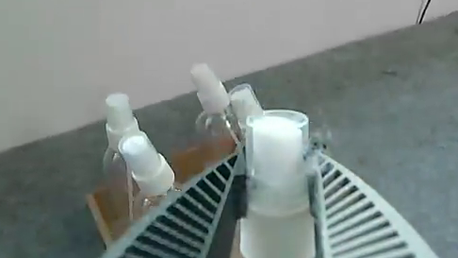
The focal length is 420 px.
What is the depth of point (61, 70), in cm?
44.1
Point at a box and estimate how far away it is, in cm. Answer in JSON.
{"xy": [108, 203], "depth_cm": 36.0}
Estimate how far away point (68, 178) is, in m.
0.42
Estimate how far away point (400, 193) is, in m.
0.41
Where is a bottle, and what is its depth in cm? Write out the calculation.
Pixel: (153, 173)
Endpoints: (132, 176), (171, 168)
Apparent size = sqrt((171 - 132)**2 + (176 - 168)**2) = 40 px
Physical size ~ 2.4 cm
Distance = focal length * physical size / apparent size = 420 * 2.4 / 40 = 25.2 cm
